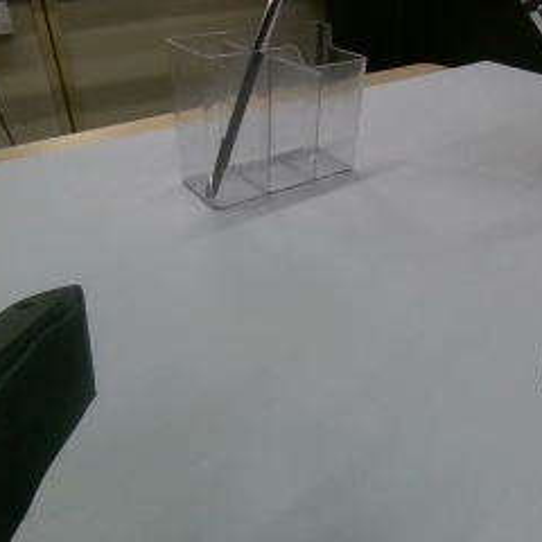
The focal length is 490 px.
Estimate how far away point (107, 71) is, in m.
1.439
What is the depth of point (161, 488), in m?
0.176
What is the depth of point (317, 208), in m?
0.343
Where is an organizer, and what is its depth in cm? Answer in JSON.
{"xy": [296, 145], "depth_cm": 34.4}
